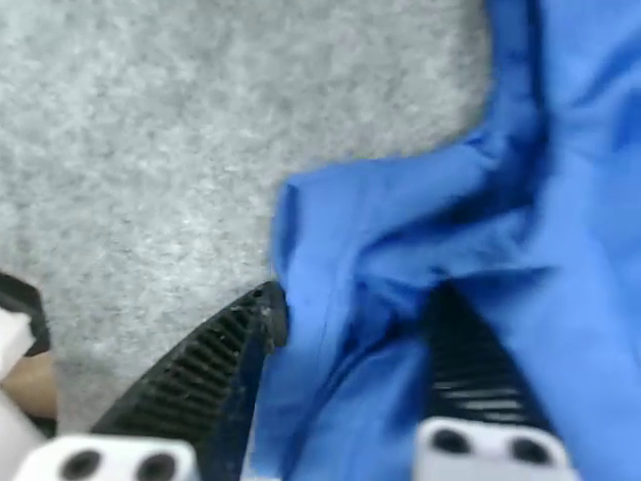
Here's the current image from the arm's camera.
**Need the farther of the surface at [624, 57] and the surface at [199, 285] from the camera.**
The surface at [199, 285]

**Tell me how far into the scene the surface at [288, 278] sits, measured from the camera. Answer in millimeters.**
Around 110 mm

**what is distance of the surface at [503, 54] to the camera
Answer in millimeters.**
Around 91 mm

